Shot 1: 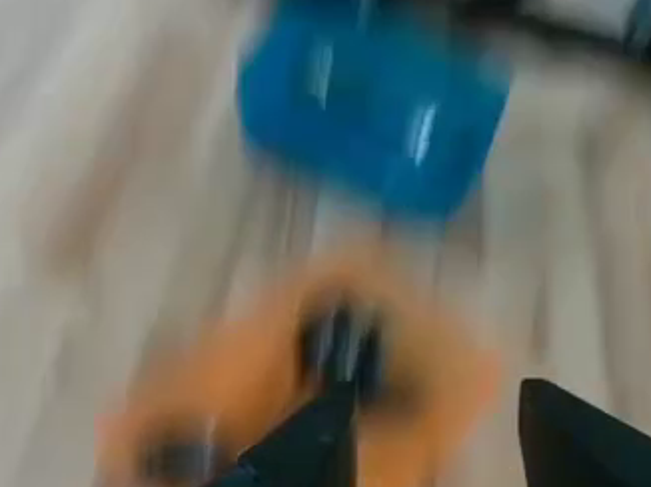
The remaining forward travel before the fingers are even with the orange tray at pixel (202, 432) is 22cm.
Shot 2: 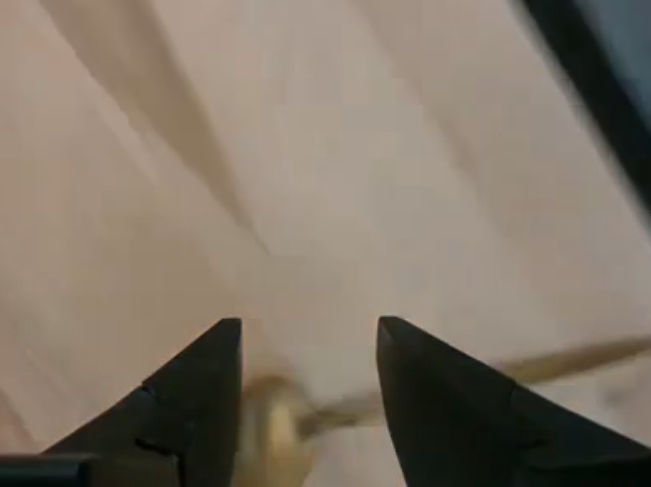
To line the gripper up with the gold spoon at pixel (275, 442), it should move 1cm left and 7cm down.
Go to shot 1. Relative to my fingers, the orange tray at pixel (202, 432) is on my left.
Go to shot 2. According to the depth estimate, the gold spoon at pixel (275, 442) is 18cm from the camera.
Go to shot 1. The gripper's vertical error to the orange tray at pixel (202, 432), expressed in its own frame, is 14cm down.
